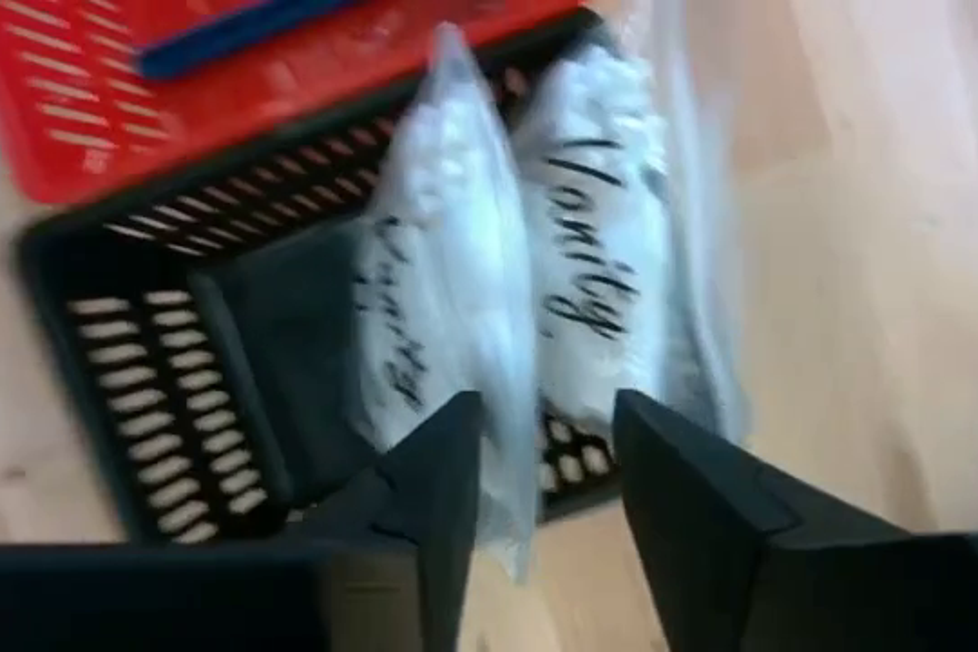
For a student exercise: find the displacement, in the gripper frame, from the fingertips to the white vanity packet located at [524, 288]. (in mm) A rough figure will do. Count right and up and forward as positive.
(-6, 23, 11)
